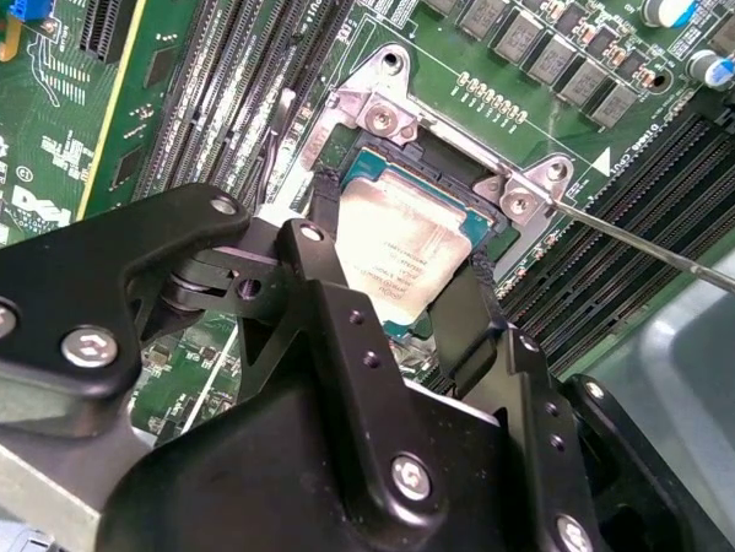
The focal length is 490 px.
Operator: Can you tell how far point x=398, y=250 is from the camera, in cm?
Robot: 14.5 centimeters.
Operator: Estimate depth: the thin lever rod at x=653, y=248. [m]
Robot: 0.104 meters.
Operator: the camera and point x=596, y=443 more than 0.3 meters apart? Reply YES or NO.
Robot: NO.
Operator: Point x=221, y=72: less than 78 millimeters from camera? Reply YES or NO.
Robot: NO.
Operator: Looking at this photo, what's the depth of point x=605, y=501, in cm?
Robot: 9.7 centimeters.
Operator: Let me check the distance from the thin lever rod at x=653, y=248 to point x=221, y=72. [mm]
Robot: 114 millimeters.
